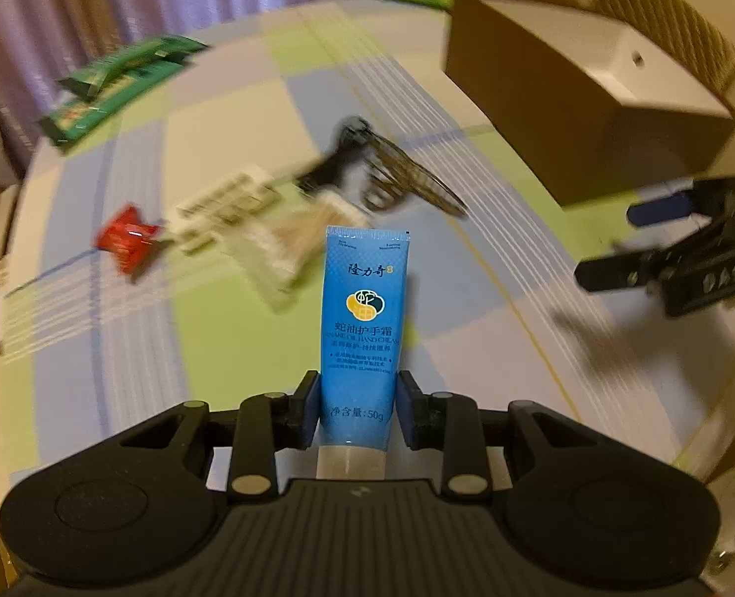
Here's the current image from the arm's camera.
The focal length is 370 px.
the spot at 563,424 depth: 8 centimeters.
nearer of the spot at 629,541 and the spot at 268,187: The spot at 629,541.
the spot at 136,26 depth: 85 centimeters.
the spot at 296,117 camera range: 33 centimeters.
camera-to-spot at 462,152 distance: 32 centimeters.
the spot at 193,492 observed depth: 5 centimeters.
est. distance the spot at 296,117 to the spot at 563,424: 35 centimeters.
